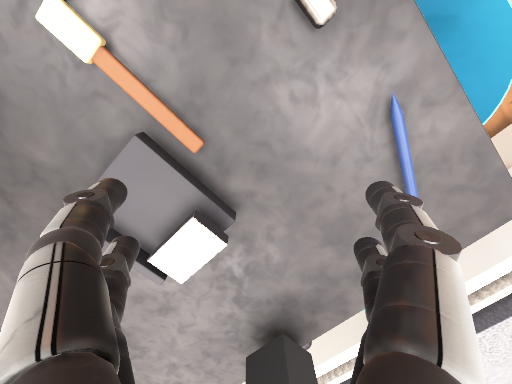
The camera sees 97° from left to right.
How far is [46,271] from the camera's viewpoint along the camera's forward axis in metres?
0.055

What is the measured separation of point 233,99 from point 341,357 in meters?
0.877

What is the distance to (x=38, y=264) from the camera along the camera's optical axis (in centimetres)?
5.8

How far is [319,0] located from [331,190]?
18.4 centimetres

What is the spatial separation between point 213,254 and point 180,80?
0.603 ft

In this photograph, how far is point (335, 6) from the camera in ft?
0.635

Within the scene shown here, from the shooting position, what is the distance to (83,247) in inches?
2.81

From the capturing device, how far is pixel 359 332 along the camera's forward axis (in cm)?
74.8

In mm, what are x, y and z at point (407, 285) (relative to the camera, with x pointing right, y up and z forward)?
(36, -22, 55)

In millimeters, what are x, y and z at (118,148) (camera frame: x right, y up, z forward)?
(-152, 48, 254)

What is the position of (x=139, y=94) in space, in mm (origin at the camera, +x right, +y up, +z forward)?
(-115, 96, 225)

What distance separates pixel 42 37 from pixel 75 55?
30mm

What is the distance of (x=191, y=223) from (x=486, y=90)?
0.849 meters

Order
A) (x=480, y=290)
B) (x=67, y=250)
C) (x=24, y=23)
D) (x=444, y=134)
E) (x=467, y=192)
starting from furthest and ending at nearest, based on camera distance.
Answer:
(x=480, y=290) → (x=467, y=192) → (x=444, y=134) → (x=24, y=23) → (x=67, y=250)

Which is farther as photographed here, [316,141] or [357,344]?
[357,344]

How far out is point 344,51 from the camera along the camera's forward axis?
221 millimetres

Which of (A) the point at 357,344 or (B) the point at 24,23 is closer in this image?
(B) the point at 24,23

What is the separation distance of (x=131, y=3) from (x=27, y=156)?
0.200 meters

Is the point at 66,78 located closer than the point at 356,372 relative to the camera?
No

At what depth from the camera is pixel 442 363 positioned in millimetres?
39

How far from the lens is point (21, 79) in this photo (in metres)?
0.226

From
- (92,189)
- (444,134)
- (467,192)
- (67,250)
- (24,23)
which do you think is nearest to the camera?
(67,250)

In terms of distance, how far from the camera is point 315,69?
8.92 inches
